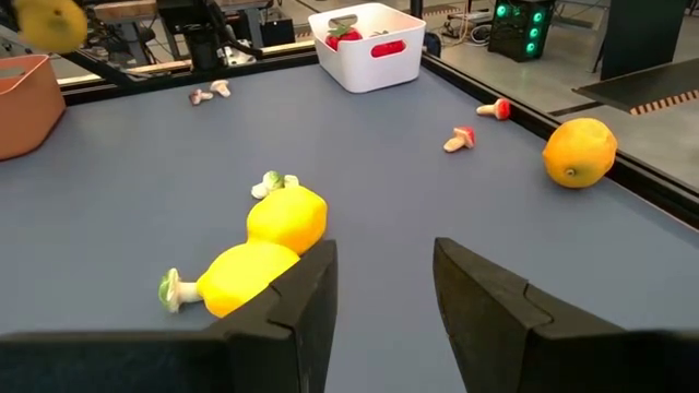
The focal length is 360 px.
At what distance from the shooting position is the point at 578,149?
0.30 m

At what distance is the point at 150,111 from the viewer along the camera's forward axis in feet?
1.78

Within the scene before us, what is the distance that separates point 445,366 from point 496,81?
3.10 meters

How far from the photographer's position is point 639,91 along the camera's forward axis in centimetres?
253.9

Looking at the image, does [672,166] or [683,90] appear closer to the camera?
[672,166]

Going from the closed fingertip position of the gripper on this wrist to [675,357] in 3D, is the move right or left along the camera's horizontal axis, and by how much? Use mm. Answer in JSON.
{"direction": "right", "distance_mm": 22}

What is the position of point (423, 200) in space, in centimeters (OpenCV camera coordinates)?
(6.9, 0.4, 32.9)

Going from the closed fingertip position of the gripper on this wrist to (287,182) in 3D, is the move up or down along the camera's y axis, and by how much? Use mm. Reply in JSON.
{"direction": "up", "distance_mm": 30}

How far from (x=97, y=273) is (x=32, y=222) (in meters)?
0.13

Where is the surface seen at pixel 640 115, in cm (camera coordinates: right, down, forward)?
(189.5, -52.0, 228.4)

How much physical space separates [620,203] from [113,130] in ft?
1.99

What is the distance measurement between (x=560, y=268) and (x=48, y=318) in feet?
1.21

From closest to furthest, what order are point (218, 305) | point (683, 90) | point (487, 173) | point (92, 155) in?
point (218, 305) < point (487, 173) < point (92, 155) < point (683, 90)

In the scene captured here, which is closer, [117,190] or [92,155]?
[117,190]

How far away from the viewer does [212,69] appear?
642 millimetres

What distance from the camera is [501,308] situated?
6.6cm

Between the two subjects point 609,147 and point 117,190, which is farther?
point 117,190

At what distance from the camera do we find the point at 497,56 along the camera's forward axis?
132.26 inches

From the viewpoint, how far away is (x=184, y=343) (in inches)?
1.37

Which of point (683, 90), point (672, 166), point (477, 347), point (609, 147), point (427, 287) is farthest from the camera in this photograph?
point (683, 90)

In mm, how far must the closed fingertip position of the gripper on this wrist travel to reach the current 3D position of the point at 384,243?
180

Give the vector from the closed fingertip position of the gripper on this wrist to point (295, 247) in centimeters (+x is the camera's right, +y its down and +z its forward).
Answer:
(-4.9, 1.9, 14.9)

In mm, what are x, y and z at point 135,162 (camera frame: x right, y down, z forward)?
(-254, -40, 423)

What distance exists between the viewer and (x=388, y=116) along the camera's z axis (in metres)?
0.48

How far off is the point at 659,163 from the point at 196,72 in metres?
2.26

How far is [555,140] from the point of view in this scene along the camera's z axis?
31.8 centimetres

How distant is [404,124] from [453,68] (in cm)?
18.7
